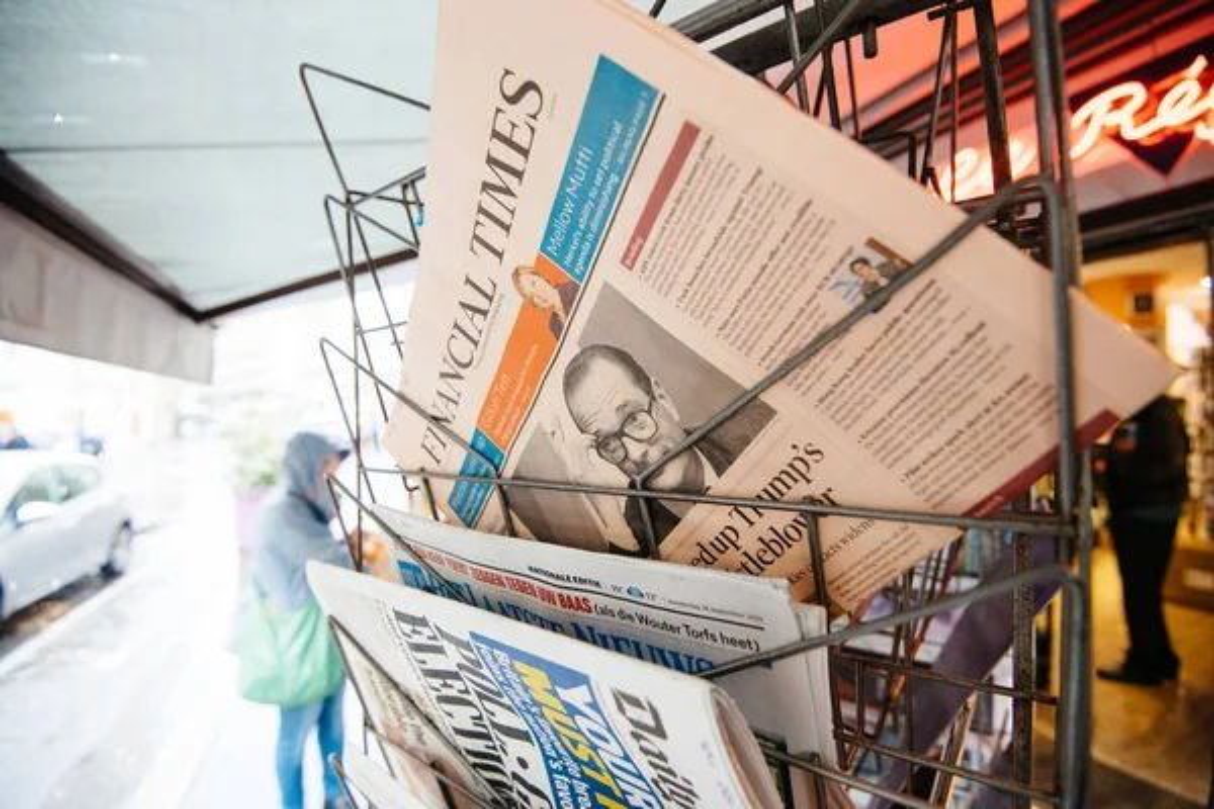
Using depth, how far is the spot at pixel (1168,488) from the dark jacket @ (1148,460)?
0.17 meters.
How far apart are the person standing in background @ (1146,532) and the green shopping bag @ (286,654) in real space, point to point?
4.05 meters.
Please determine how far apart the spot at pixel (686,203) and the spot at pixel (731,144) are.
0.09 meters.
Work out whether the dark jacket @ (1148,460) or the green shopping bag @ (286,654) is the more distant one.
The dark jacket.
